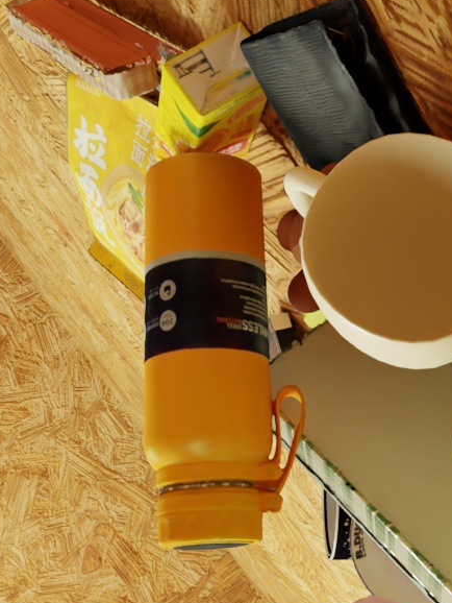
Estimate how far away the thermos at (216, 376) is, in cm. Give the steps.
Edge pixels: (219, 153), (216, 549)
Physical size across the view ≈ 23.9 cm
Size in pixels = √((219 - 216)² + (549 - 153)²) = 396 px
Focal length ≈ 960 px
Depth = focal length · physical size / size in pixels = 960 · 23.9 / 396 = 57.9 cm
